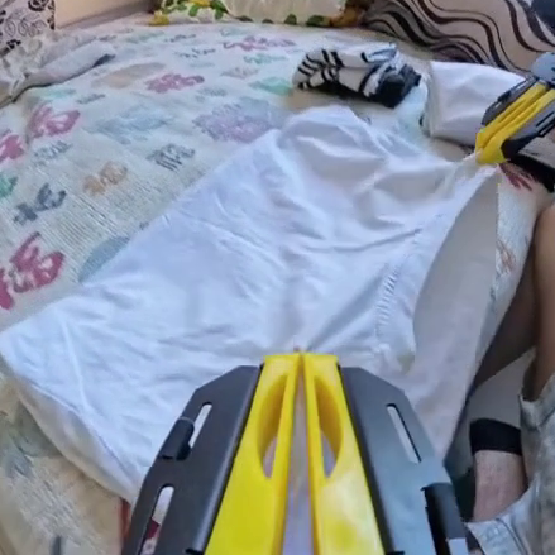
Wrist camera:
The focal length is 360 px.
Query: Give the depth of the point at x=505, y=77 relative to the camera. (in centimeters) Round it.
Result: I'd say 55 centimetres.
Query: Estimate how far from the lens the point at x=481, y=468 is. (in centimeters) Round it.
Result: It's 40 centimetres away.
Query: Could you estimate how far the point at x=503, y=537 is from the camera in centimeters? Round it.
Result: The depth is 26 centimetres.
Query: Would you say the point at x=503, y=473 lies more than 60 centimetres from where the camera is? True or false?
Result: false
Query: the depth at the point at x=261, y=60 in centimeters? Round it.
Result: About 81 centimetres.
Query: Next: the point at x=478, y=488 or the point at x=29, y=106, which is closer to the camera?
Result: Pretty sure it's the point at x=478, y=488.
